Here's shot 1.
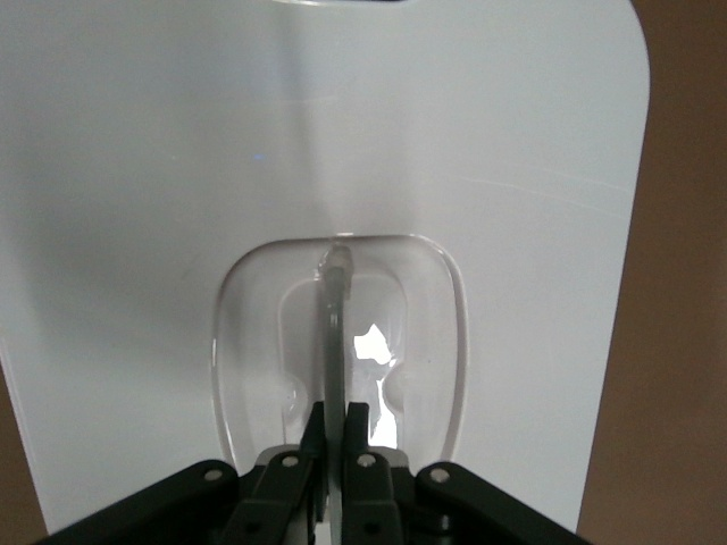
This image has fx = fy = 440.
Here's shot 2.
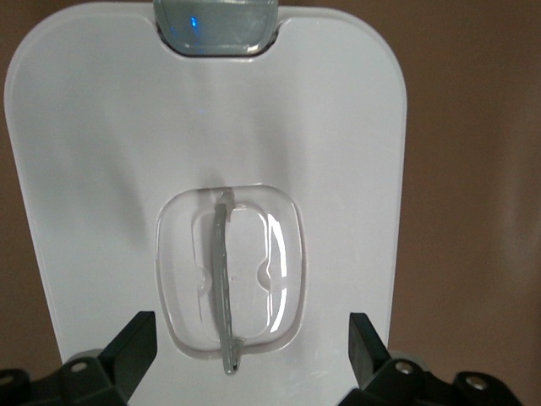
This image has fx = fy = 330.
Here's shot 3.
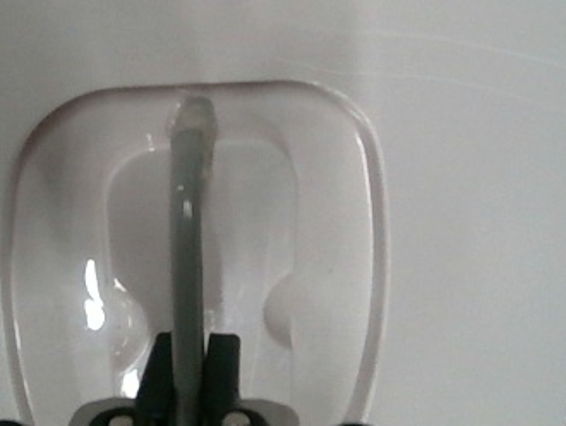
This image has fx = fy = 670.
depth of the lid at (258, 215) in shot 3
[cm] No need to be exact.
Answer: around 17 cm
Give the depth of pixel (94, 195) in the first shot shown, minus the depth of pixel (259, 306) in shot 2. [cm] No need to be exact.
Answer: -7 cm
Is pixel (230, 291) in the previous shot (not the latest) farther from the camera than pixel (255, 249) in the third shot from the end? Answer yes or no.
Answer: yes
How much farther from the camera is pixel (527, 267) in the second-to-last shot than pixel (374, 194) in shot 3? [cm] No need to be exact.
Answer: 27 cm
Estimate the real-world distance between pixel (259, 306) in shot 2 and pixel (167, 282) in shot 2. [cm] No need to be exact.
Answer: around 6 cm
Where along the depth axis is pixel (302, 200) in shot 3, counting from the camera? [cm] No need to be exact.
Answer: around 17 cm
